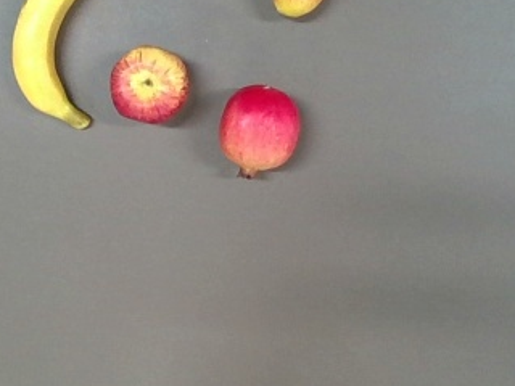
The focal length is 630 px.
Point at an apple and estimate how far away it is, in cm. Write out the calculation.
Pixel: (150, 86)
Edges: (110, 84), (189, 84)
Apparent size = 189 - 110 = 79 px
True size ~ 7.2 cm
Depth = focal length * true size / apparent size = 630 * 7.2 / 79 = 57.4 cm
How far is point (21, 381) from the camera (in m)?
0.702
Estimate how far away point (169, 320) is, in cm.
67.4
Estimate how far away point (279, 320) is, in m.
0.664
